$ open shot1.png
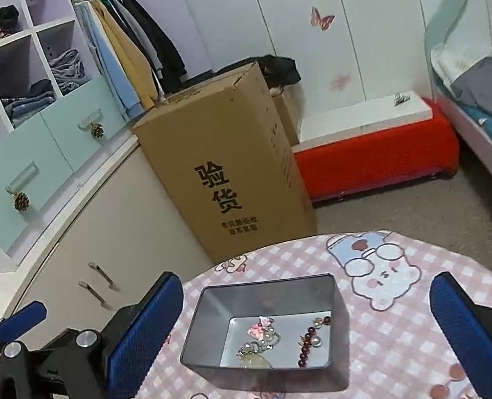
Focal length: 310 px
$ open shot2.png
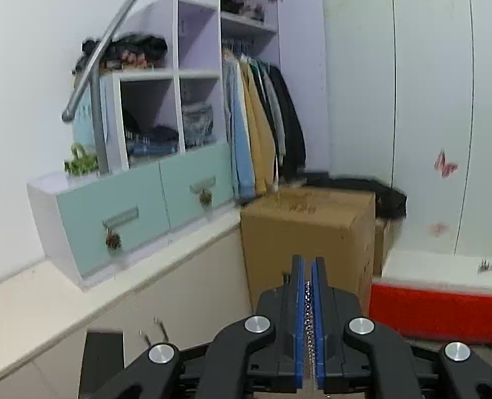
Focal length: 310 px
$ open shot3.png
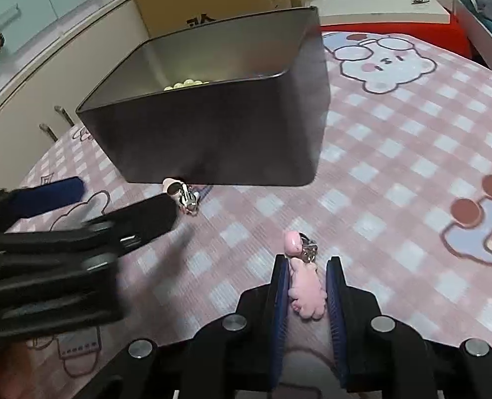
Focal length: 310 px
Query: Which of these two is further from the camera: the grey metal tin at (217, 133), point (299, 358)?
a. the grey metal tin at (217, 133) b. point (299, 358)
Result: a
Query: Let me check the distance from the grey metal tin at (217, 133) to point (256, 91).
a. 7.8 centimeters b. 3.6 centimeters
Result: b
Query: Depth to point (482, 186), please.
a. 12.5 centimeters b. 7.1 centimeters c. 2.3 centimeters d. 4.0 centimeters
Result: a
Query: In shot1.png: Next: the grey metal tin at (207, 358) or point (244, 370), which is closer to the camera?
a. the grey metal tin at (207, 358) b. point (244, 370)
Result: b
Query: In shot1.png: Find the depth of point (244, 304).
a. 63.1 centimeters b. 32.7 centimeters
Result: b
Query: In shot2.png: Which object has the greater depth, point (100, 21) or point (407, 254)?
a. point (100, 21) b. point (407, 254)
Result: b
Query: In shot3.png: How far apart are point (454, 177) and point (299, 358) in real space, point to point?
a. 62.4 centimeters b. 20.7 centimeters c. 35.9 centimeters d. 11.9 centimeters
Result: d
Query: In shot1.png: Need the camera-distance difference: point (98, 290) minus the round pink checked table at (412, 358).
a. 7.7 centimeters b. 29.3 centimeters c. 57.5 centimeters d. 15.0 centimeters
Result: c
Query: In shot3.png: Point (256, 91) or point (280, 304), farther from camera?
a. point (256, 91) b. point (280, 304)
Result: a
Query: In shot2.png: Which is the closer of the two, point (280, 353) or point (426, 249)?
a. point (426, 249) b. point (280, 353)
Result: b
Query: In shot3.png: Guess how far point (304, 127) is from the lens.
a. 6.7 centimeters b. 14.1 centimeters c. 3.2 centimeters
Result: b
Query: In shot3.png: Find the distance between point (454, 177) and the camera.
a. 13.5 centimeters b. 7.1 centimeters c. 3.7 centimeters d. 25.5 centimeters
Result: a
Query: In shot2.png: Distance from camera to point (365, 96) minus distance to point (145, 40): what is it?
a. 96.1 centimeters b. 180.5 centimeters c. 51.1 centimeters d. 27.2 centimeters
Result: c
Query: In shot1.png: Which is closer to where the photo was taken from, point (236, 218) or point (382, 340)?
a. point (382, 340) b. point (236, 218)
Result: a
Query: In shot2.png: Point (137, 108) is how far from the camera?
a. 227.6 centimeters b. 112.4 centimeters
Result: b
